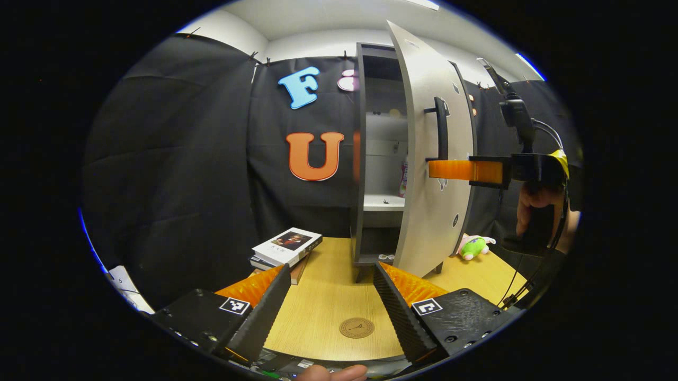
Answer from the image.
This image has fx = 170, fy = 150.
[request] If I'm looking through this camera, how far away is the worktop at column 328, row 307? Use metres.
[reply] 0.400 m
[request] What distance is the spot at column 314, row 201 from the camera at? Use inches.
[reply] 35.4 in
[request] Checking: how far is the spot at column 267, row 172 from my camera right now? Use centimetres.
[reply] 88.1 cm
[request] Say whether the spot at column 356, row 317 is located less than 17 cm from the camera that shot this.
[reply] no
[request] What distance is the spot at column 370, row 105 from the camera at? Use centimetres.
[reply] 63.4 cm
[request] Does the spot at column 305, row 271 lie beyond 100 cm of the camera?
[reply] no
